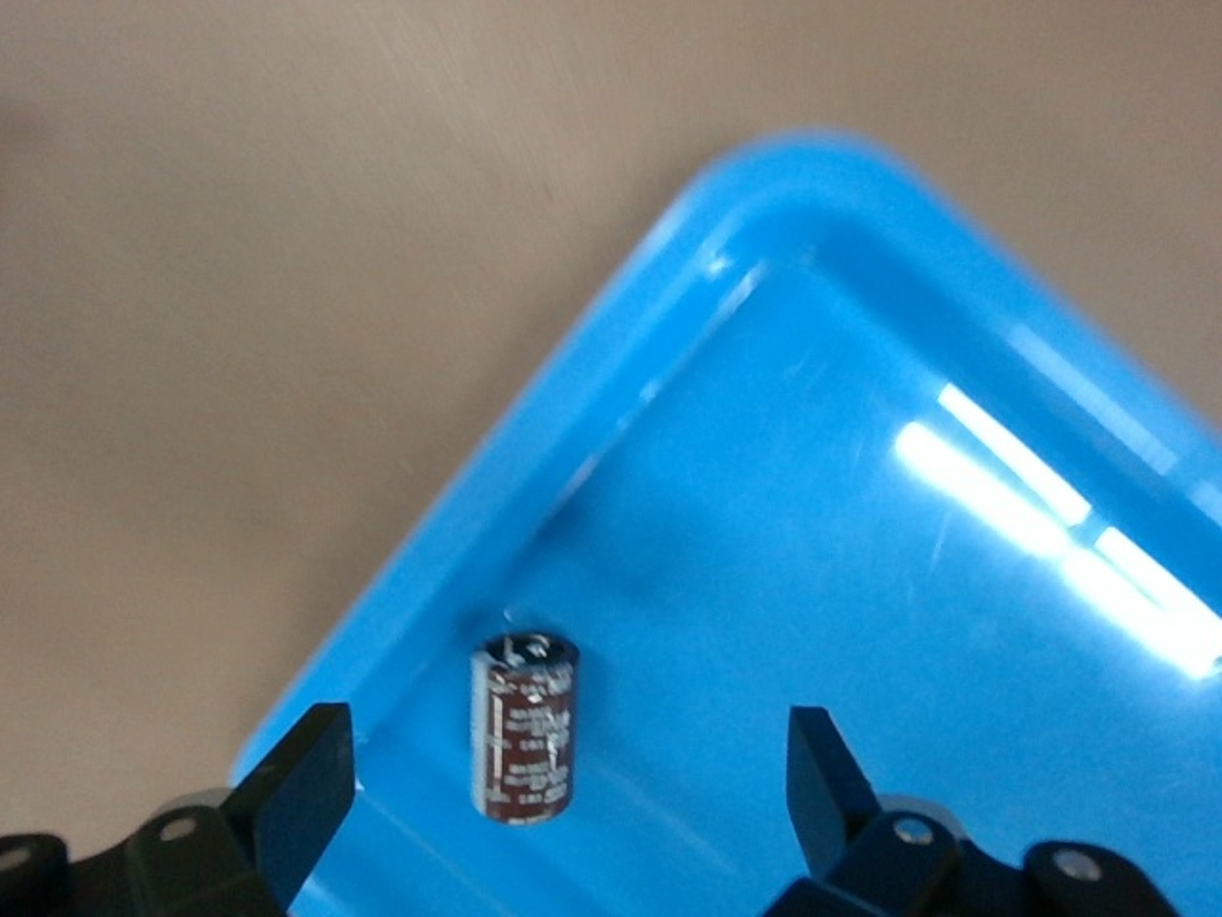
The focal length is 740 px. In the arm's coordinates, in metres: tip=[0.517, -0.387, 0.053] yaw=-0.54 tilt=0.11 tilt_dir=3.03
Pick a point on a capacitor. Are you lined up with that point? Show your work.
Capacitor: pixel (526, 730)
Going straight down, the gripper lands at: (601, 650)
Gap right in the picture ≈ -0.018 m
Gap up in the picture ≈ -0.013 m
Picture right, in the arm's axes = (cos(yaw), sin(yaw)) = (cos(-0.54), sin(-0.54)) = (0.858, -0.514)
Picture up, in the arm's axes = (-sin(yaw), cos(yaw)) = (0.514, 0.858)
Move = gap right * picture right + gap up * picture up = -0.018 * (0.858, -0.514) + (-0.013) * (0.514, 0.858) = (-0.022, -0.002) m
Target = tip + move = (0.517, -0.387) + (-0.022, -0.002) = (0.495, -0.389) m
Distance to move = sqrt((-0.022)^2 + (-0.002)^2) = 0.022 m
Lined up (within 0.02 m)? 0.022 >= 0.02, so no
